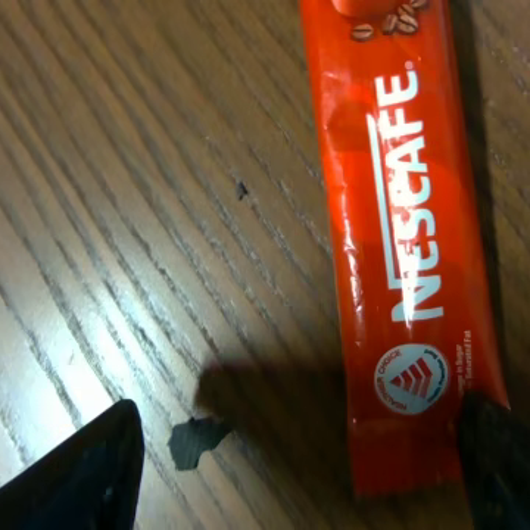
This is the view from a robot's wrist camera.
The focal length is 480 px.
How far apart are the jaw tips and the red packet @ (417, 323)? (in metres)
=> The gap between the jaw tips and the red packet @ (417, 323) is about 0.034 meters.
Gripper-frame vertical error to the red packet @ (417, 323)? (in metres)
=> For the arm to point straight at the red packet @ (417, 323), its up/down shift in the gripper frame is 0.022 meters up.
